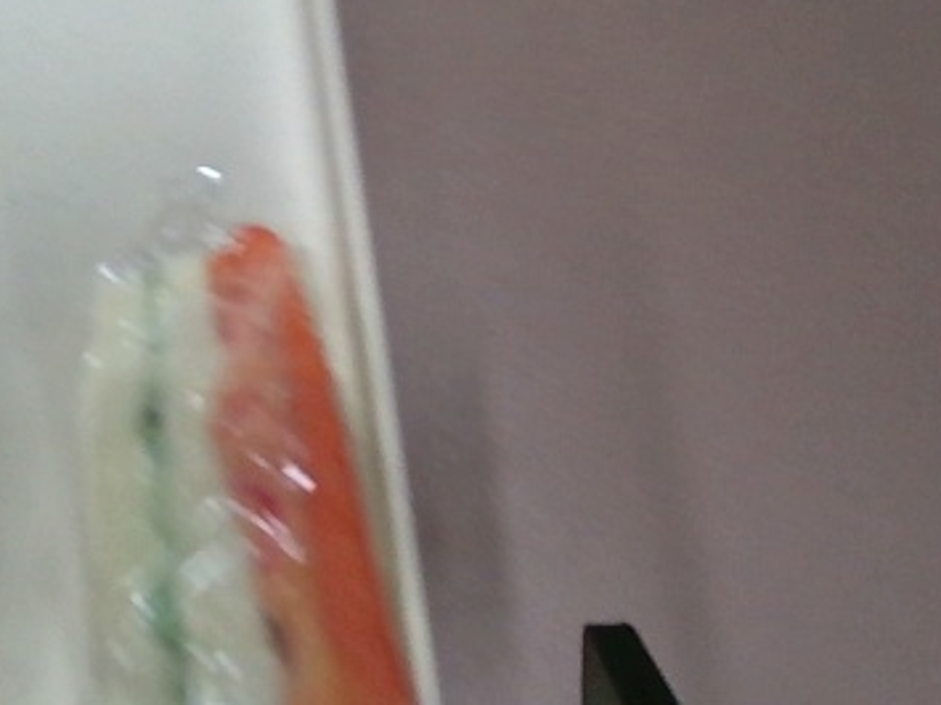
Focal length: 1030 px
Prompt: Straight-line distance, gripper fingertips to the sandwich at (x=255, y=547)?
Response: 0.023 m

